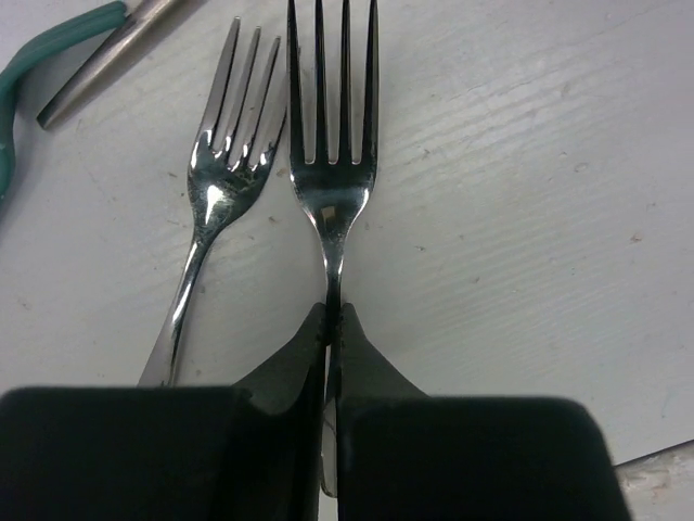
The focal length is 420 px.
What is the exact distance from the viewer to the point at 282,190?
132mm

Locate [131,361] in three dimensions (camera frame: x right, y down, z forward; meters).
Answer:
(-0.083, 0.036, 0.156)

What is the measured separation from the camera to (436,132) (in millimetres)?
128

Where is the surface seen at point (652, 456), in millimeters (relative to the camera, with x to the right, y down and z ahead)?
(137, 88, 192)

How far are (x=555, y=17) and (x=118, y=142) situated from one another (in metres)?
0.130

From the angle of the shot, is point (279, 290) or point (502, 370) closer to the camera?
point (279, 290)

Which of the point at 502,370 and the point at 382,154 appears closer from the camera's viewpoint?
the point at 382,154

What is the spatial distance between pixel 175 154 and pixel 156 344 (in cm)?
7.0

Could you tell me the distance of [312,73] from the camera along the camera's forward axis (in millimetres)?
119

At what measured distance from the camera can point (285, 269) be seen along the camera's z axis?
0.470ft

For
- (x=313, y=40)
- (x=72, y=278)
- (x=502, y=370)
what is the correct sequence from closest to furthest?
(x=313, y=40) → (x=72, y=278) → (x=502, y=370)

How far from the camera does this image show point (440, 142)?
129mm

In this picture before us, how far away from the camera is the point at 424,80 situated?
0.399 feet

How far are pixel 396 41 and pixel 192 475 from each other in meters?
0.117

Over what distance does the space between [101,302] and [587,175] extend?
16.9 centimetres

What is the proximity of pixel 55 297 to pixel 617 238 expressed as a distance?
0.640 ft

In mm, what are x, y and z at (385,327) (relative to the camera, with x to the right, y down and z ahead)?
(12, 23, 155)

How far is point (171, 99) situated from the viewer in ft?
0.392

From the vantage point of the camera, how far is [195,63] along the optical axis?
0.381 feet

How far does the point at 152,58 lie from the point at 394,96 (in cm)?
6.8

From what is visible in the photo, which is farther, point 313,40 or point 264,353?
point 264,353

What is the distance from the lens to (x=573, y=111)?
127 mm

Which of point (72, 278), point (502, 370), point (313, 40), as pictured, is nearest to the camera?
point (313, 40)
